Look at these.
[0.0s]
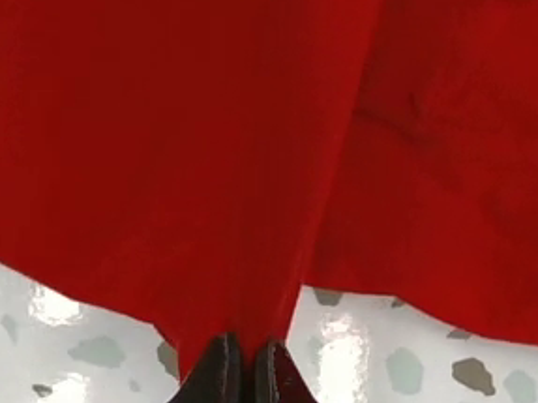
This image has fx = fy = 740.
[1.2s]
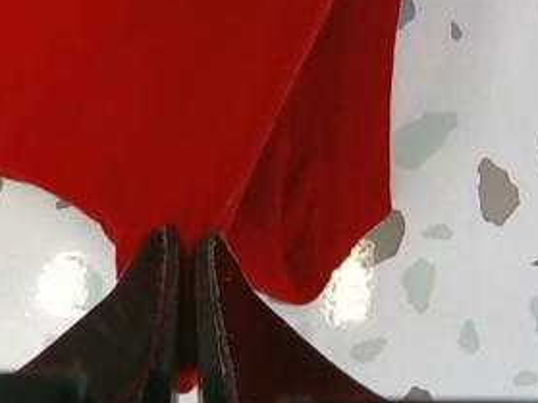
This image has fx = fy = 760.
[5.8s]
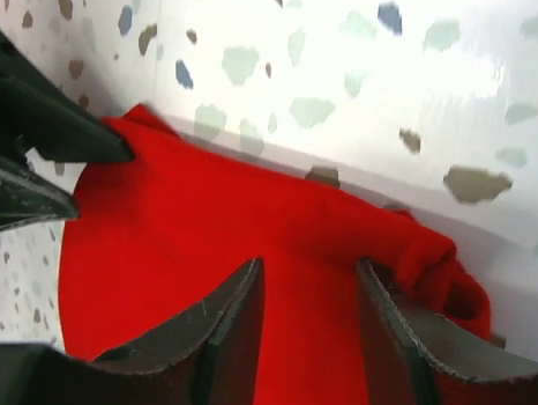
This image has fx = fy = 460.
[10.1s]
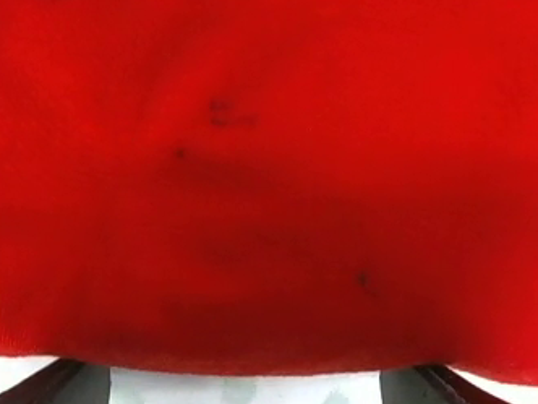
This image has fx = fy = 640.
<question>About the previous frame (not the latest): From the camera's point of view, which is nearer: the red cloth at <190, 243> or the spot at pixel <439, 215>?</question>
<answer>the spot at pixel <439, 215></answer>
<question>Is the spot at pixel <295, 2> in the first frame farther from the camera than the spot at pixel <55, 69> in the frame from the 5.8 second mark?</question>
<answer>no</answer>
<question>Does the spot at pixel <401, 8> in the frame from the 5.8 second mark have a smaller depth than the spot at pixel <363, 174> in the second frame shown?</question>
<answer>yes</answer>
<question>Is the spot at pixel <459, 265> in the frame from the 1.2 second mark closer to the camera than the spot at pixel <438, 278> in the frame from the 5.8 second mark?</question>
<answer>no</answer>
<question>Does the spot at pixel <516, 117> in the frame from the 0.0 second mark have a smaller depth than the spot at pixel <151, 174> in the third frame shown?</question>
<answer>no</answer>
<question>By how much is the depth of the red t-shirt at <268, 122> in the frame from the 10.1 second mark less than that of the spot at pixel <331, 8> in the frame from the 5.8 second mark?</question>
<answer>3.6 centimetres</answer>
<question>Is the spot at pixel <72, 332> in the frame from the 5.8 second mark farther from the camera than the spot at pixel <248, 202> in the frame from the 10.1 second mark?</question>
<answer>yes</answer>
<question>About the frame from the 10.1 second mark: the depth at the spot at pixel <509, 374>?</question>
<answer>14.5 centimetres</answer>
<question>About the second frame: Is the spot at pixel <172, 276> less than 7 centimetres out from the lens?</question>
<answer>no</answer>
